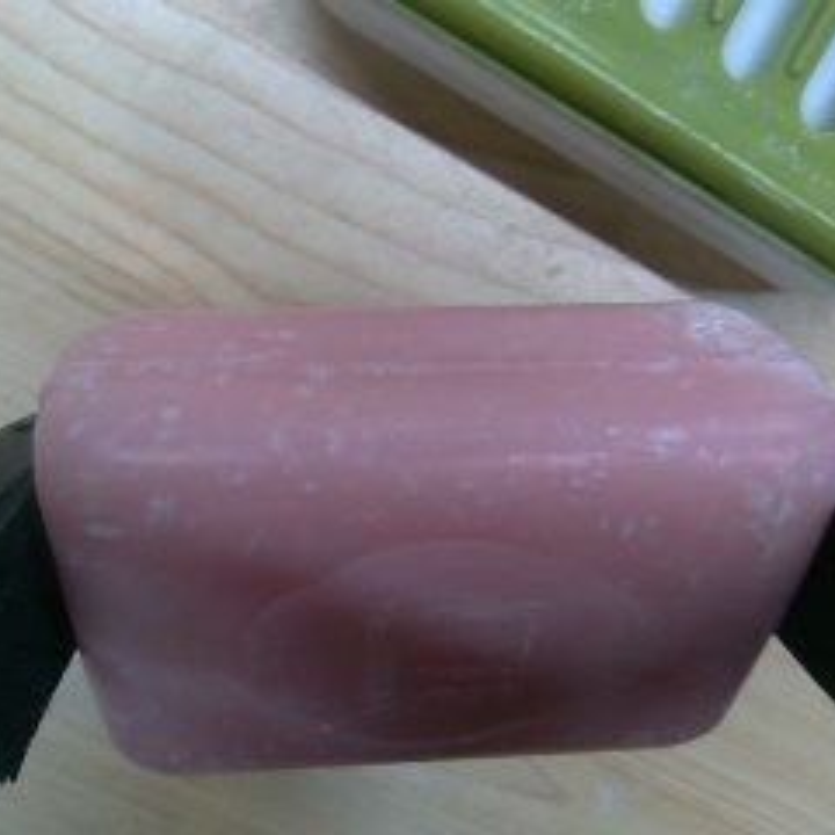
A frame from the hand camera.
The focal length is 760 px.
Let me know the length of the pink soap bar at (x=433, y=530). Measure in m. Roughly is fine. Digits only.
0.07
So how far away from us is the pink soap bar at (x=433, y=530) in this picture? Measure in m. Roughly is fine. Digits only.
0.06
